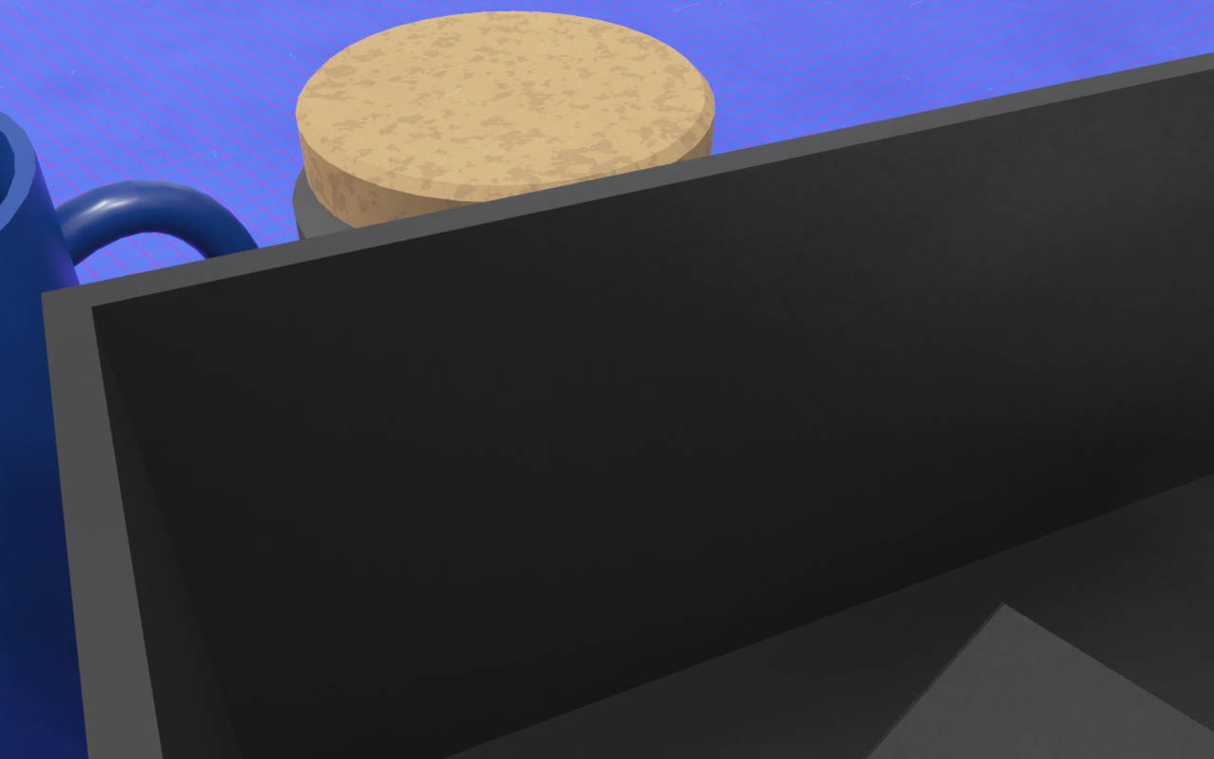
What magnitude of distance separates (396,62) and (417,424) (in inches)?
3.51

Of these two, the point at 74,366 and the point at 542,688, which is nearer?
the point at 74,366

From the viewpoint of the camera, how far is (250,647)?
178mm

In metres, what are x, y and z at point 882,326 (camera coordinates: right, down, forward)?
(0.048, -0.009, 0.196)

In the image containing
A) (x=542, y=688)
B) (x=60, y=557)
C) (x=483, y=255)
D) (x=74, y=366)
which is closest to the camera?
(x=74, y=366)

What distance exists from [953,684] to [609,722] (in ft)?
0.220

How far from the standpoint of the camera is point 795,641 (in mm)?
242

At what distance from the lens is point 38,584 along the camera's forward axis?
0.187 meters

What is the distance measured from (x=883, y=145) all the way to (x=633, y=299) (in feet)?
0.147

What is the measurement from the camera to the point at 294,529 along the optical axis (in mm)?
168

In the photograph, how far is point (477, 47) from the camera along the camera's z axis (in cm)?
22.6

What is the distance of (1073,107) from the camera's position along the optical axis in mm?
183

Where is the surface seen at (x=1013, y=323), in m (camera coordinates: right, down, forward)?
(0.076, -0.010, 0.211)

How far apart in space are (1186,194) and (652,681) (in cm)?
14.0

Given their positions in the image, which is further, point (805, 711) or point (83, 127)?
point (83, 127)

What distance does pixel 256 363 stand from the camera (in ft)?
0.484

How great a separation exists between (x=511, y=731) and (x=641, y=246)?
0.110 m

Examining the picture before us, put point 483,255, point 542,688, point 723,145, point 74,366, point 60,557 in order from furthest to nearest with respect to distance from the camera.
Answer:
1. point 723,145
2. point 542,688
3. point 60,557
4. point 483,255
5. point 74,366

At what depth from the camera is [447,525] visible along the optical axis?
0.592 ft

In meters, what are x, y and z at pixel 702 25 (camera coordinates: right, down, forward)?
(0.043, -0.161, 0.512)

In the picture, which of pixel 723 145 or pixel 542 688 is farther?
pixel 723 145

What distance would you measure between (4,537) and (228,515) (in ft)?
0.147

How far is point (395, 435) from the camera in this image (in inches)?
6.48
